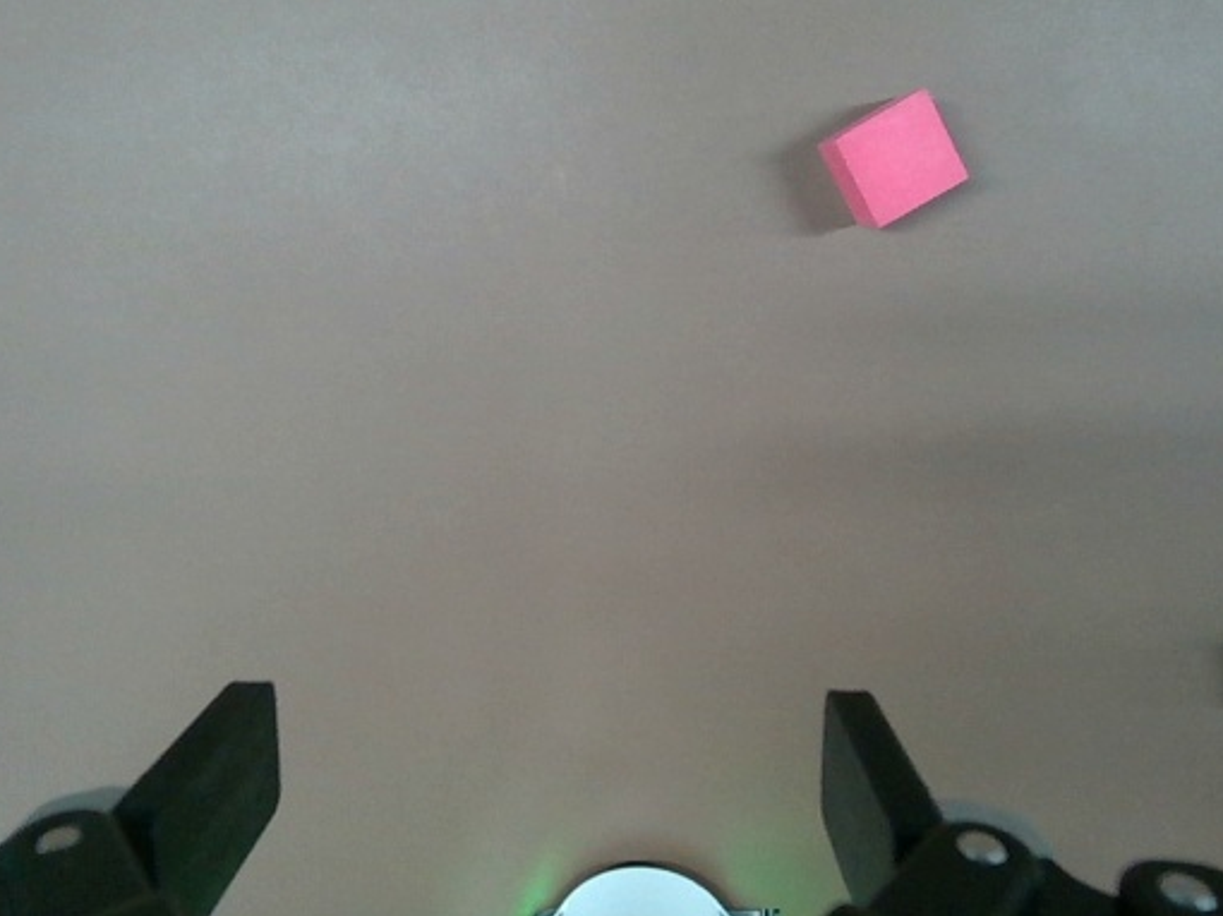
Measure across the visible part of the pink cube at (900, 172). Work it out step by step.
Real size ≈ 6.0 cm
Opposite edges: (871, 114), (917, 206)
Apparent size = sqrt((917 - 871)^2 + (206 - 114)^2) = 103 px
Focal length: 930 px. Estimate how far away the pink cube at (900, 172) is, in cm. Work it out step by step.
Distance = focal length * real size / apparent size = 930 * 6.0 / 103 = 54.2 cm
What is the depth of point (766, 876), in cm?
71.7
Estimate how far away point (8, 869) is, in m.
0.100
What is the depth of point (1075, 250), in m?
0.606
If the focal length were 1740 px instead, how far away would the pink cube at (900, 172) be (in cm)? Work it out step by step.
Distance = focal length * real size / apparent size = 1740 * 6.0 / 103 = 101.4 cm
